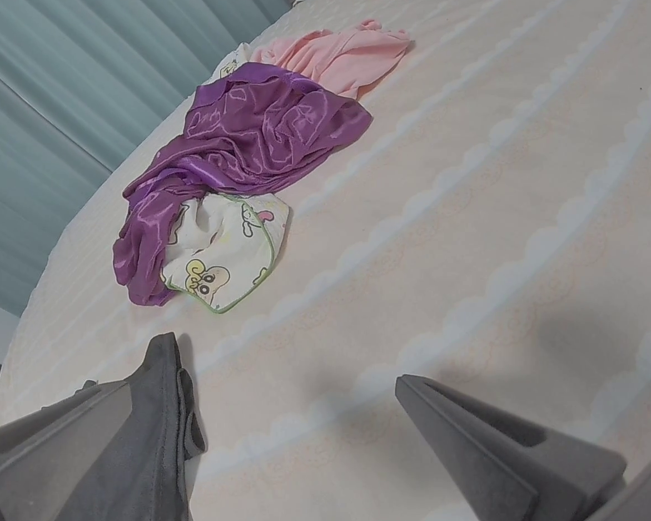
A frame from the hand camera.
Q1. The point at (202, 219) or the point at (287, 447): which one is nearer the camera?
A1. the point at (287, 447)

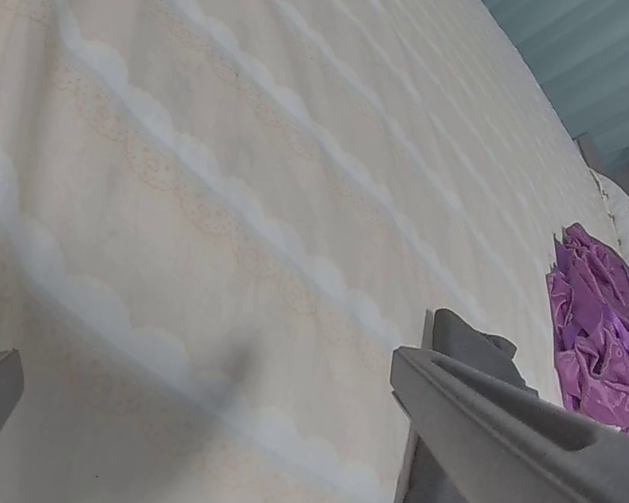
Q2. The point at (8, 378) or the point at (515, 289): which one is nearer the camera?
A2. the point at (8, 378)

